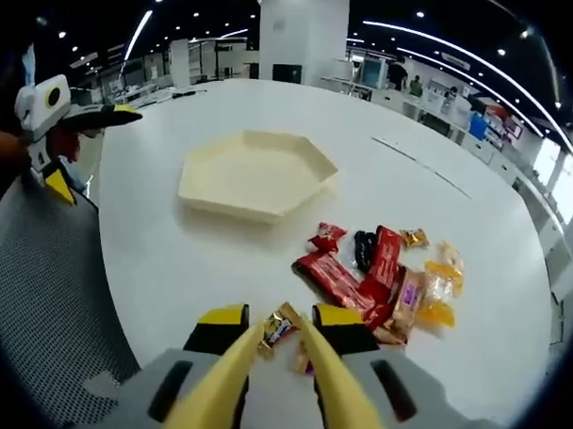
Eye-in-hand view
Give a pixel on a shiny wrapper, and its distance along the optical axis in millimetres.
Answer:
(277, 327), 130 millimeters
Depth to the white counter @ (173, 264), please. Reply in plain English.
Answer:
The camera sees the white counter @ (173, 264) at a depth of 169 millimeters.
what depth is the point at (367, 153) at
Reply in plain English.
Answer:
From where the picture was taken, the point at (367, 153) is about 373 millimeters away.
Estimate how far from the lens the small red candy @ (328, 239) is. Reply in plain English.
Answer:
Measured from the camera, the small red candy @ (328, 239) is 187 millimeters away.
What's the distance from my viewpoint to the point at (310, 227)? Reply in plain English.
Answer:
In this image, the depth of the point at (310, 227) is roughly 218 millimeters.
